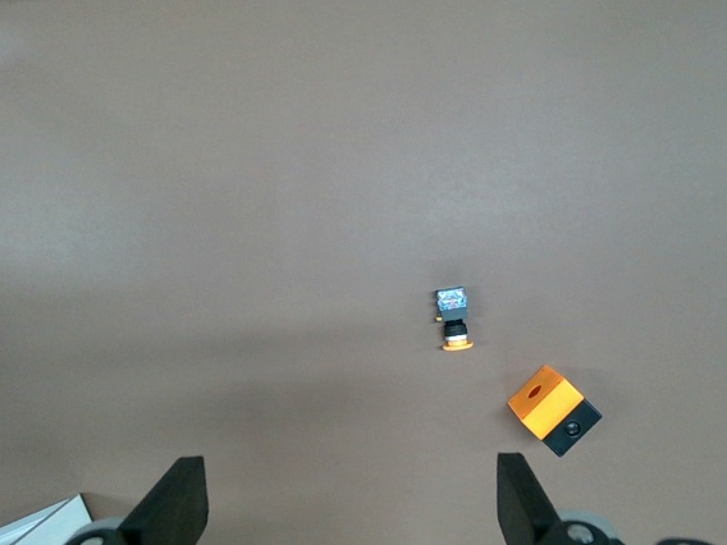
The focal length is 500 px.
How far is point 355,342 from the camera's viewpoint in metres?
0.65

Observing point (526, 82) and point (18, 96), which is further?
point (18, 96)

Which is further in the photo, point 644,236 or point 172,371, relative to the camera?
point 172,371

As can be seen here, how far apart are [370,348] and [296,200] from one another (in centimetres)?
21.4

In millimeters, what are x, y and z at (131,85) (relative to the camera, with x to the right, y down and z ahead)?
(-297, -240, 647)

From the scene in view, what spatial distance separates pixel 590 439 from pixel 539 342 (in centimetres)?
14.8

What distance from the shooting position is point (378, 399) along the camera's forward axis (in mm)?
648

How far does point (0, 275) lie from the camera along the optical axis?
0.67 metres

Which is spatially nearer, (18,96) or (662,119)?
(662,119)

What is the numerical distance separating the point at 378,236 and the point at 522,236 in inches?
7.29

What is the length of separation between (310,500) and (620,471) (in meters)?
0.41

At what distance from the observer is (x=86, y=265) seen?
2.173 feet

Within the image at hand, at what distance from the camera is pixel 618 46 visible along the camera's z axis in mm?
608

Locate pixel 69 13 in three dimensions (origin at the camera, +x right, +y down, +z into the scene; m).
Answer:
(-0.373, -0.329, 0.648)

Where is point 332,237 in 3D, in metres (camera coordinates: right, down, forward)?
(-0.040, -0.045, 0.642)

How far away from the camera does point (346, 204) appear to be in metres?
0.64

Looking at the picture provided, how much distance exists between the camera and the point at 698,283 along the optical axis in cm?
61.6

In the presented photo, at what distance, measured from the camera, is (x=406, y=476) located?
0.65m

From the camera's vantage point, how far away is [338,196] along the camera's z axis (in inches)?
25.14

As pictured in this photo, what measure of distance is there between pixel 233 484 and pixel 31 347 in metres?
0.33

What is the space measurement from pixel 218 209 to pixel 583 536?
0.61 metres
